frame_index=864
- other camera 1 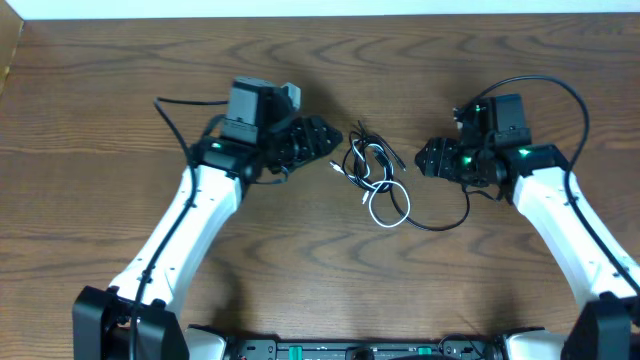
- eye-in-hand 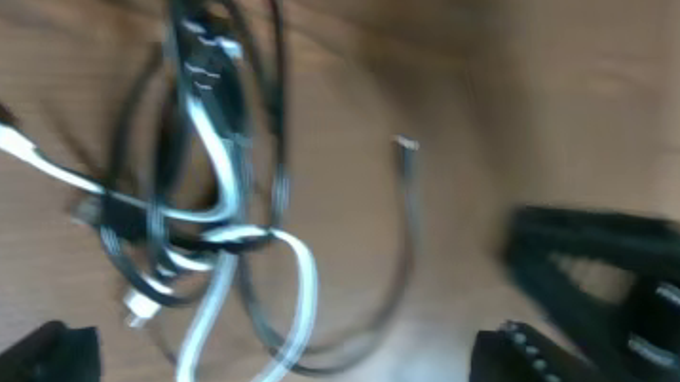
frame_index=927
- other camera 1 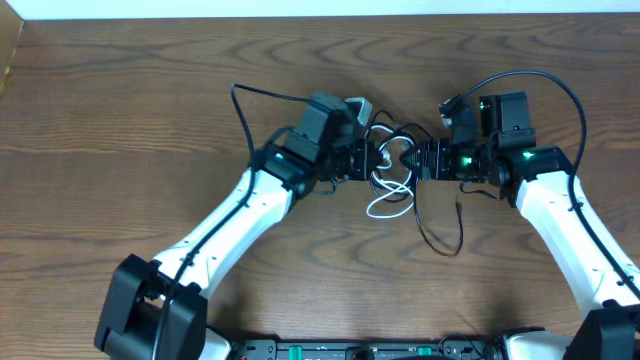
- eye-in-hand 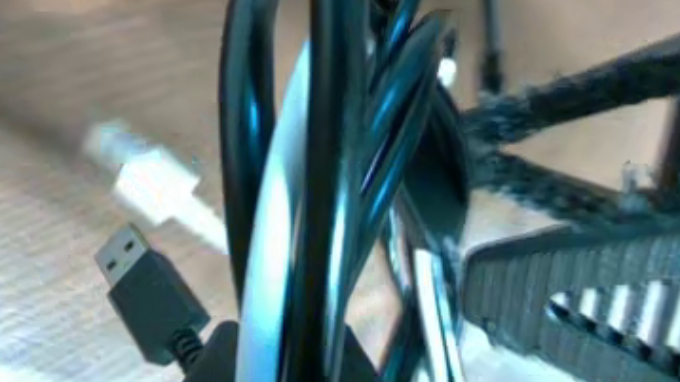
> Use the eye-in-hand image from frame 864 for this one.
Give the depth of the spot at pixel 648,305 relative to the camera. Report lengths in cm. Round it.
22cm.
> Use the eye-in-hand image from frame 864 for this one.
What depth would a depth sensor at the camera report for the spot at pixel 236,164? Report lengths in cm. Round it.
30cm.
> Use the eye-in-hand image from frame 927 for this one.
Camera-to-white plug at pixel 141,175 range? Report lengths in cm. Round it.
25cm.
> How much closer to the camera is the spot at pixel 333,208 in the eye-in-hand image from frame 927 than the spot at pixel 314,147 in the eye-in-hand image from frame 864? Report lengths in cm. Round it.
27cm.
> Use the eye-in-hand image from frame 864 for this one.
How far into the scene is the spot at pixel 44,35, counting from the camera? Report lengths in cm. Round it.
23cm.
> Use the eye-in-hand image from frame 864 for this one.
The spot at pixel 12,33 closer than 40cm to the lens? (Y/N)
Y.
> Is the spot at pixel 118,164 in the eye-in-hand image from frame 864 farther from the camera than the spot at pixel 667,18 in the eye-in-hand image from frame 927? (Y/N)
N.
